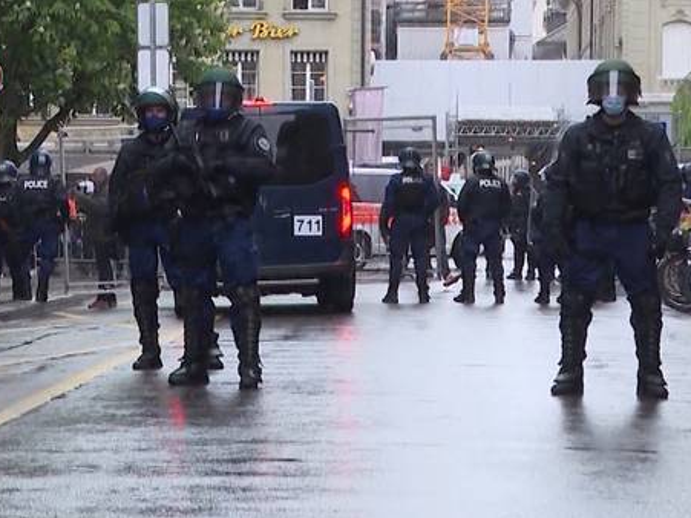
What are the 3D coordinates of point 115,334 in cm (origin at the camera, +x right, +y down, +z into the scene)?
(-200, 66, 1777)

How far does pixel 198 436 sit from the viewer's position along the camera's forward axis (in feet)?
31.5

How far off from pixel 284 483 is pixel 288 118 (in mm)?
12753

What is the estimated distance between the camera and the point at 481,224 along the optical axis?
25.8 metres

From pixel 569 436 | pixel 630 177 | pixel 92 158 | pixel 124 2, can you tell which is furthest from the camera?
pixel 92 158

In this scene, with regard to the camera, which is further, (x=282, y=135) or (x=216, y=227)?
(x=282, y=135)

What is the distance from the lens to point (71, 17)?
136 ft

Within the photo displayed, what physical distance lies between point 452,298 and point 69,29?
58.1ft

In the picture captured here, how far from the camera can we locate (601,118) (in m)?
12.2

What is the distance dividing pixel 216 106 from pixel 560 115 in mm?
55117

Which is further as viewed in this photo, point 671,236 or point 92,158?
point 92,158

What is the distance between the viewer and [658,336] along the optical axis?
12136 mm

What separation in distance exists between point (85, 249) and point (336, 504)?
30.2 metres

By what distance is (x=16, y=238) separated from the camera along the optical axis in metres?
24.9

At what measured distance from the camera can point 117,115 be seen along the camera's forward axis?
44550 millimetres

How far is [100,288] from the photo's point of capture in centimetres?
2577

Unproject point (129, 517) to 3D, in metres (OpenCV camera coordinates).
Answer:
(-0.75, 0.90, 7.12)

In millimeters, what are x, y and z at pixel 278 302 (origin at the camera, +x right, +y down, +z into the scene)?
(-815, 528, 24774)

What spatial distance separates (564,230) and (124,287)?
67.8 feet

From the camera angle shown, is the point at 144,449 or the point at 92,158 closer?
the point at 144,449

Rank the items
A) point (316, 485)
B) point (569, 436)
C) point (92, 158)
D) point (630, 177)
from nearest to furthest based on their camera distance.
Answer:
point (316, 485)
point (569, 436)
point (630, 177)
point (92, 158)

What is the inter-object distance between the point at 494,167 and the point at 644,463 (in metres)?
18.5

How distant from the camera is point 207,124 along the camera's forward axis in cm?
1255
